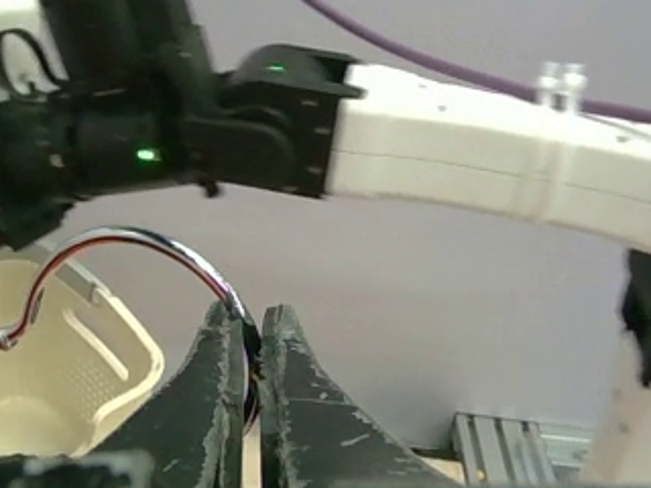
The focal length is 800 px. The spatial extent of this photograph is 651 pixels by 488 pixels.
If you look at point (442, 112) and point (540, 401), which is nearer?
point (442, 112)

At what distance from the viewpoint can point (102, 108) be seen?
39.5 cm

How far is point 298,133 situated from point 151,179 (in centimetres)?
8.5

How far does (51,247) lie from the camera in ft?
2.438

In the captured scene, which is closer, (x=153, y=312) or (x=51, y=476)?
(x=51, y=476)

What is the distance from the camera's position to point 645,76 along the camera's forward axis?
0.701 meters

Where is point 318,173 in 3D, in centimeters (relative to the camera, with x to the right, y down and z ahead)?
(-0.4, -3.3, 37.9)

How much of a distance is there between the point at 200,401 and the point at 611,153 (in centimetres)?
32.0

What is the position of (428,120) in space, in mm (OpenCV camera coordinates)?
(46, -57, 371)

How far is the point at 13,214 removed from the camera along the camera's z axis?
43.0 centimetres

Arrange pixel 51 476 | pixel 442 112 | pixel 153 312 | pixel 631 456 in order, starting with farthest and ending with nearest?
pixel 153 312 > pixel 631 456 > pixel 442 112 > pixel 51 476

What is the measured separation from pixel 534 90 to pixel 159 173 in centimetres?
19.4

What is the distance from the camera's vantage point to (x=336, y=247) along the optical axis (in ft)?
2.568

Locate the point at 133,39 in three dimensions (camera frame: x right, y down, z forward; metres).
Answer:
(-0.092, -0.098, 0.371)

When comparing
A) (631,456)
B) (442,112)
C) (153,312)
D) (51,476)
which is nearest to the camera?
(51,476)

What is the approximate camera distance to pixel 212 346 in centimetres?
11.8

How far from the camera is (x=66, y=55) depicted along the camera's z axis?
0.384m

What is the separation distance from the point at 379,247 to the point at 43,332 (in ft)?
1.123

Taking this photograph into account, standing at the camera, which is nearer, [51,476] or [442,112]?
[51,476]

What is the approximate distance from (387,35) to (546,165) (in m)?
0.339

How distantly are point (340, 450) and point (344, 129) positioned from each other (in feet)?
0.975

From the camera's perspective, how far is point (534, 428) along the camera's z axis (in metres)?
0.883

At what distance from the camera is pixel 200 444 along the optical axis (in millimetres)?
83
